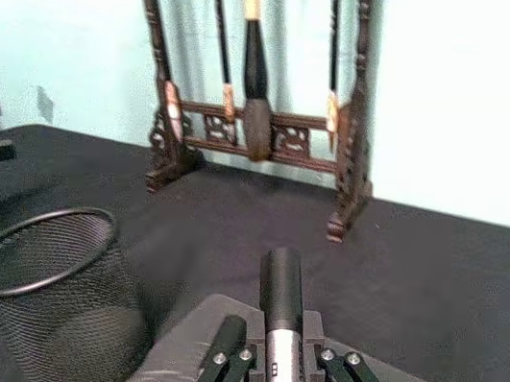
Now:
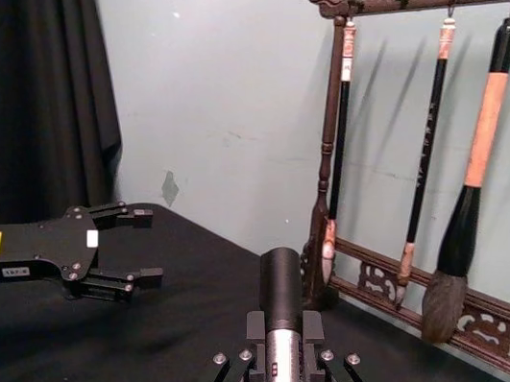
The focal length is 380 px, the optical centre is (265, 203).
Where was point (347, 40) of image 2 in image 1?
out of view
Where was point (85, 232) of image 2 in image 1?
out of view
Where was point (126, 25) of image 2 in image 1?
out of view
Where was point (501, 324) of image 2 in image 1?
[300, 133]
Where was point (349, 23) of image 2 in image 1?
out of view
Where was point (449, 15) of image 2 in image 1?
out of view
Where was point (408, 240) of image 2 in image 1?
[225, 82]
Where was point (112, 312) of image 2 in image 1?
out of view
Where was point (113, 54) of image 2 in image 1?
out of view
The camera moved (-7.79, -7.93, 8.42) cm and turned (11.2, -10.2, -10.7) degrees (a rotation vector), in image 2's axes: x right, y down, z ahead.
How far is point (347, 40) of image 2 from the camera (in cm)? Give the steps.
In image 1: out of view, so can't triangulate
Depth by eye: about 32.9 cm
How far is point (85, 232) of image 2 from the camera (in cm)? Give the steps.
In image 1: out of view, so can't triangulate
Depth by eye: about 32.0 cm
